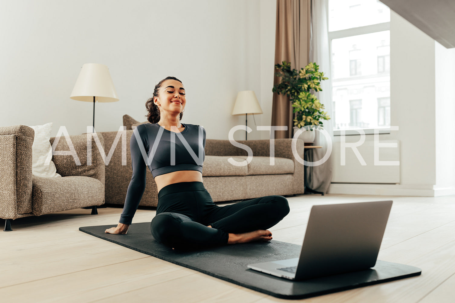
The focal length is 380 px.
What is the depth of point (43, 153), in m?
2.65
